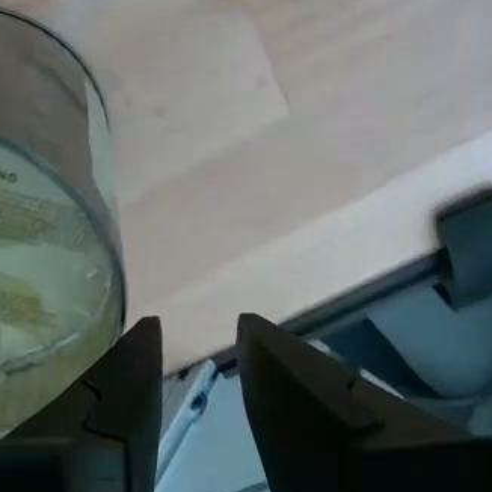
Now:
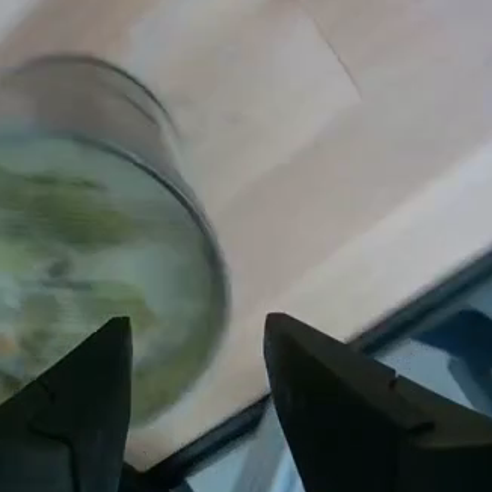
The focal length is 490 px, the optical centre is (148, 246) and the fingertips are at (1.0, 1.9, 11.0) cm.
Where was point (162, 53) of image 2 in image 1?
[98, 26]
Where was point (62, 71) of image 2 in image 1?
out of view
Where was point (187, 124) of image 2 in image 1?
[113, 105]
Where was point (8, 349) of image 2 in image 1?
out of view
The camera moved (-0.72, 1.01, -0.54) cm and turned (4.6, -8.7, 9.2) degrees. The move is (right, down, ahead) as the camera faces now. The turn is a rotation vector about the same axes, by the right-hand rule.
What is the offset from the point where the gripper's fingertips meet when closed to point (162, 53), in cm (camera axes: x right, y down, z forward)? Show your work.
In image 1: (98, 26)
Lens distortion: small
With the camera's turn undone = (98, 26) rotated by (-4.6, 8.7, -9.2) degrees = (143, 78)
Parallax in y = 78 - 53 = 25 px
Pixels from centre = 78 - 246 = -168 px
Depth = (focal length × move down - pixels from centre × move ahead) / parallax = (490 × 1.01 - (-168) × (-0.54)) / 25 = (494.9 - 90.72) / 25 = 404.18 / 25 = 16.2 cm
Right of the camera = (x - centre x) × depth / focal length = (162 - 148) × 16.2 / 490 = 0.5 cm
Down from the camera = (y - centre y) × depth / focal length = (53 - 246) × 16.2 / 490 = -6.4 cm
Offset = (right, down, depth) - fingertips = (0.5, -6.4, 16.2) - (1.0, 1.9, 11.0) = (-0.5, -8.3, 5.2) cm
Is that point where the fingertips would close? no
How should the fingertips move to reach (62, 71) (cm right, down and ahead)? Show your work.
In image 1: out of view, so can't triangulate
Estimated depth ≈ 15.6 cm
Right of the camera = (x - centre x) × depth / focal length = (62 - 148) × 15.6 / 490 = -2.7 cm
Down from the camera = (y - centre y) × depth / focal length = (71 - 246) × 15.6 / 490 = -5.6 cm
Offset = (right, down, depth) - fingertips = (-2.7, -5.6, 15.6) - (1.0, 1.9, 11.0) = (-3.7, -7.5, 4.6) cm
Is that point where the fingertips would close? no
